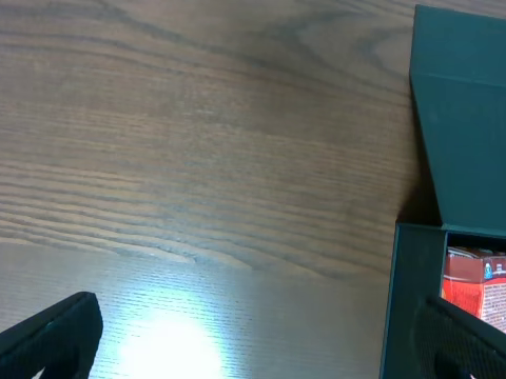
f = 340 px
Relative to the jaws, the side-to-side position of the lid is twenty-six centimetres right.
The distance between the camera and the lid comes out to thirty-six centimetres.
